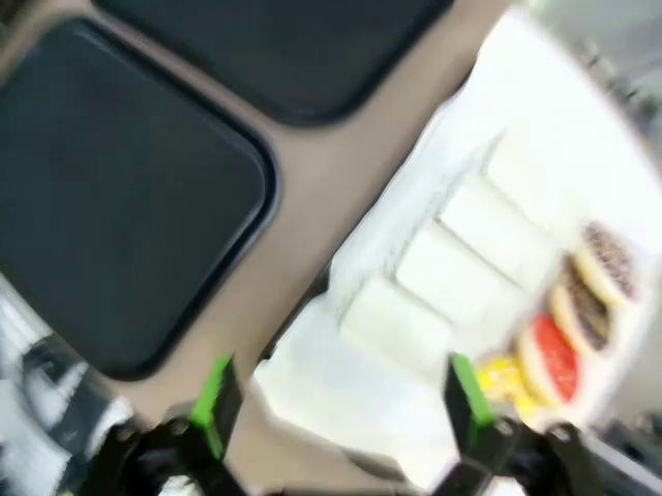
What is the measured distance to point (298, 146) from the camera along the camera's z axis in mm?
304

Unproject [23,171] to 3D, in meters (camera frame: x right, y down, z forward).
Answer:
(-0.304, -0.083, 0.272)

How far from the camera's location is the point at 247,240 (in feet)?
0.983

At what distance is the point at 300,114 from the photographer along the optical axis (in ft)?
0.988

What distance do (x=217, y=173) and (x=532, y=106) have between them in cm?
28.8

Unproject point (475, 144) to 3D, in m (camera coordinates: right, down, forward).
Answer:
(0.120, -0.093, 0.290)

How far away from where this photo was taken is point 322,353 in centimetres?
29.5

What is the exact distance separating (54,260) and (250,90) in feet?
0.785

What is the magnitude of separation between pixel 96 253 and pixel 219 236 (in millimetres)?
117

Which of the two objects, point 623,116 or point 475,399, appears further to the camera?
point 623,116

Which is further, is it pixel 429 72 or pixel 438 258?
pixel 429 72

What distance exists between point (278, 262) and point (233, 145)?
4.16 inches

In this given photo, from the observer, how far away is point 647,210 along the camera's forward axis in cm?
30.9

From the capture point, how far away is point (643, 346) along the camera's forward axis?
1.149ft

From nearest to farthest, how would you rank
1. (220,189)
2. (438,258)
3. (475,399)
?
(475,399), (438,258), (220,189)

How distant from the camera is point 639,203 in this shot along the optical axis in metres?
0.308

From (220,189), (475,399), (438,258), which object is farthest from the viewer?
(220,189)

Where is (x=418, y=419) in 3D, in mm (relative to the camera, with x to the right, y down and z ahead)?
(80, 152, 318)

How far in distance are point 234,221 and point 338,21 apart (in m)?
0.209

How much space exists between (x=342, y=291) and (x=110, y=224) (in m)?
0.209

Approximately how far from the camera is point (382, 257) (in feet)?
0.915

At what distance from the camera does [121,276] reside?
289 millimetres
